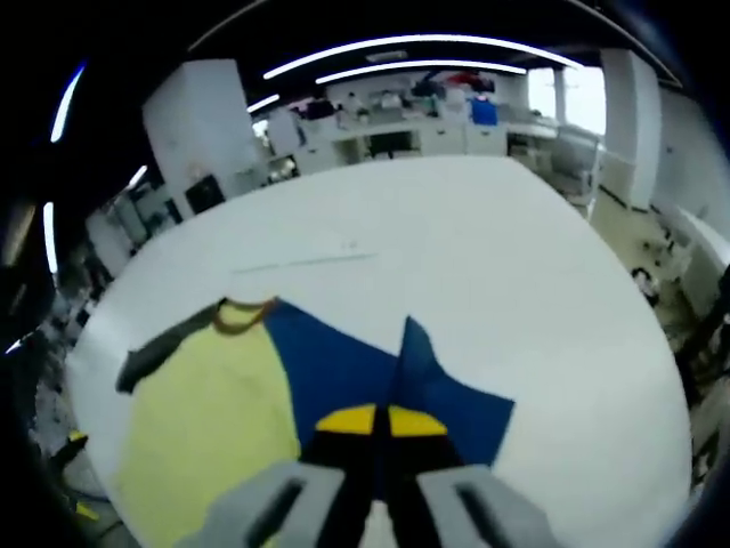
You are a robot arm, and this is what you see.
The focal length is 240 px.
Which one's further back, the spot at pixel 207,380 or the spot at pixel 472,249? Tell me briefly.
It would be the spot at pixel 472,249.

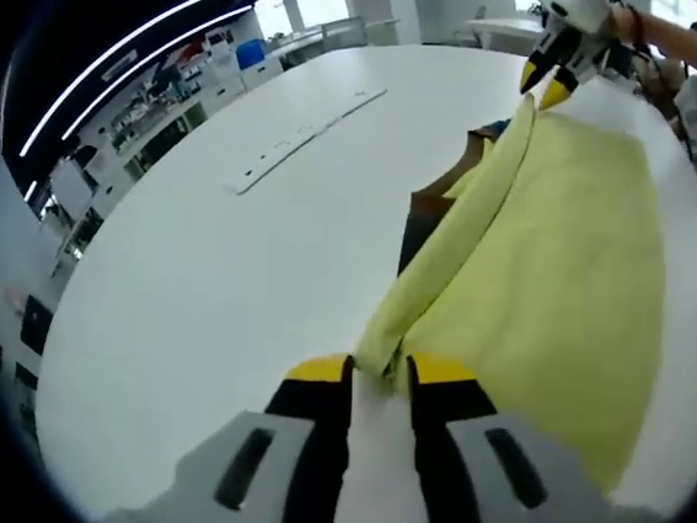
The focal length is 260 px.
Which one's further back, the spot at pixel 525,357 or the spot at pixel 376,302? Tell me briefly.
It would be the spot at pixel 376,302.

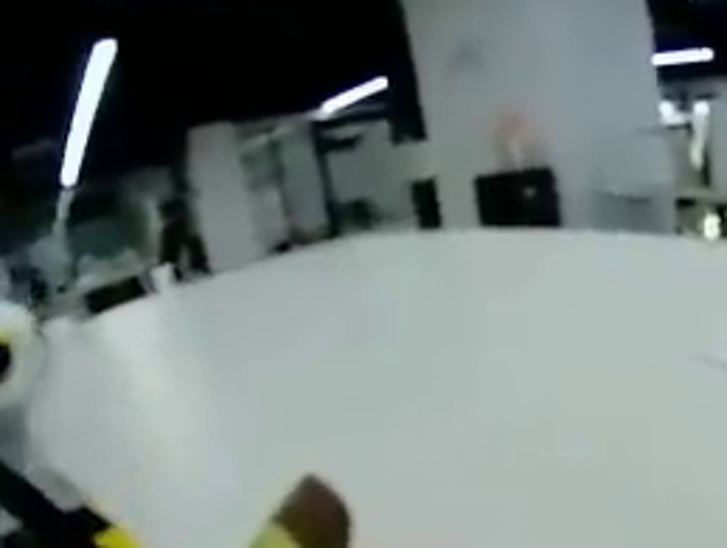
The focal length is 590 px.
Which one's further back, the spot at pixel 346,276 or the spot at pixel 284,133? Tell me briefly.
It would be the spot at pixel 284,133.

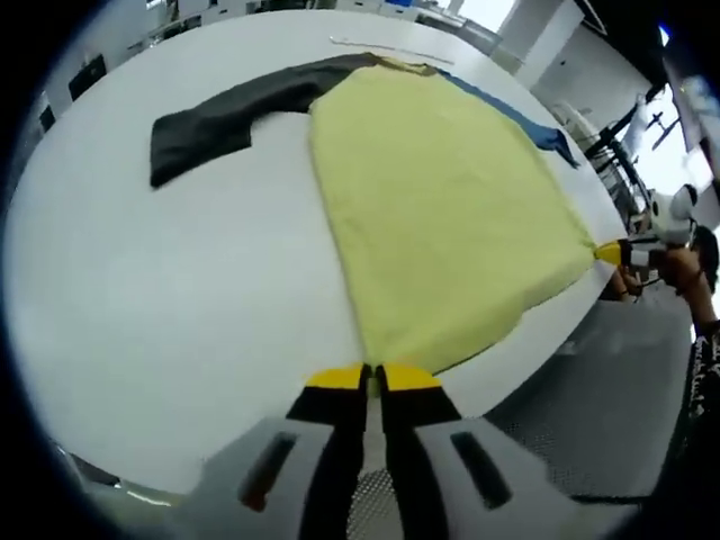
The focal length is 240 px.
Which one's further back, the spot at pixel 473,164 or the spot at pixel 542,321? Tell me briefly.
It would be the spot at pixel 473,164.

